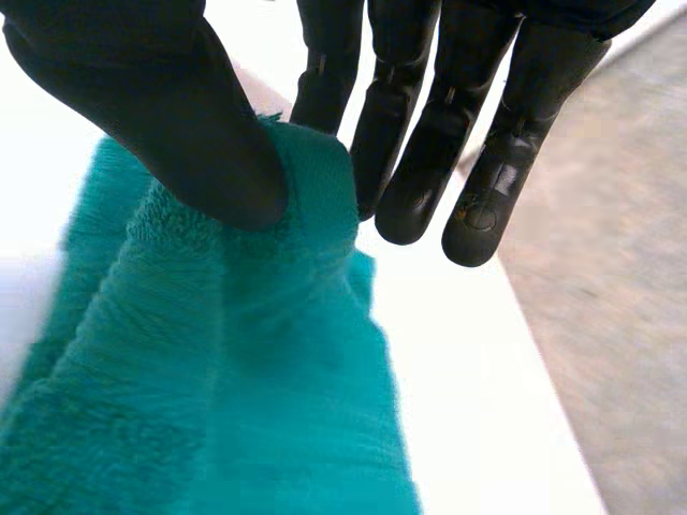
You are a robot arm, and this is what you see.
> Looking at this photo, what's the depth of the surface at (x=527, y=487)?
381 millimetres.
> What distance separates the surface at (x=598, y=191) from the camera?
650 millimetres.
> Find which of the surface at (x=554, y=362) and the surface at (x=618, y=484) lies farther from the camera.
The surface at (x=554, y=362).
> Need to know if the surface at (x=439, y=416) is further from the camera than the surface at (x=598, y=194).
No.
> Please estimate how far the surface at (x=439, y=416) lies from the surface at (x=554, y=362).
350 millimetres.
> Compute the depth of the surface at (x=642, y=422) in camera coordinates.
506 millimetres.
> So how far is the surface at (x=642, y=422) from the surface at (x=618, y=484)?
79 millimetres.
